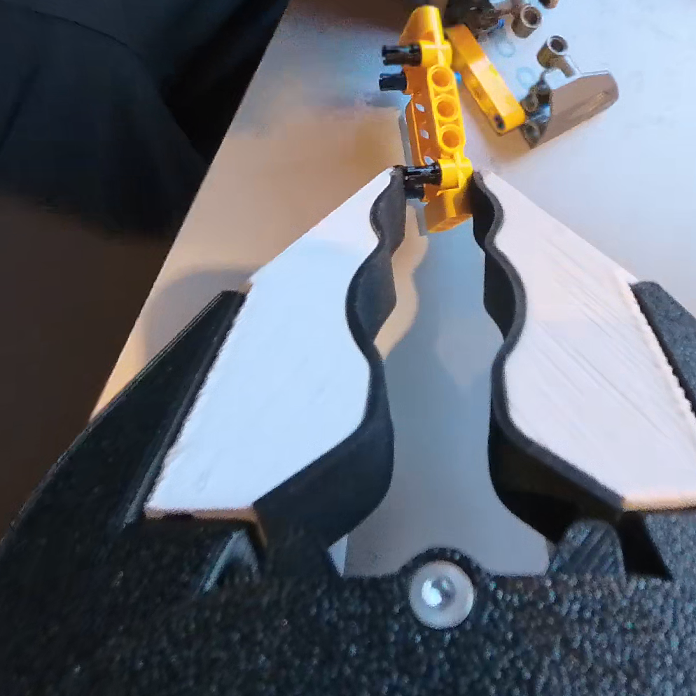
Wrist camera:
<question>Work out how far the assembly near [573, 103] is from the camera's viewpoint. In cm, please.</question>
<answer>15.7 centimeters</answer>
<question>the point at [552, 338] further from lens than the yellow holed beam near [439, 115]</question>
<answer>no</answer>
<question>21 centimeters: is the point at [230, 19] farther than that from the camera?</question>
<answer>yes</answer>
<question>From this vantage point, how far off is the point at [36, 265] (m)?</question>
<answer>0.252 meters</answer>
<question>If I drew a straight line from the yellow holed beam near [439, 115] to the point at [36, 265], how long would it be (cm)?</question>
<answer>18.9 centimeters</answer>
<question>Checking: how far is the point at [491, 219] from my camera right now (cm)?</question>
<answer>11.6 centimeters</answer>
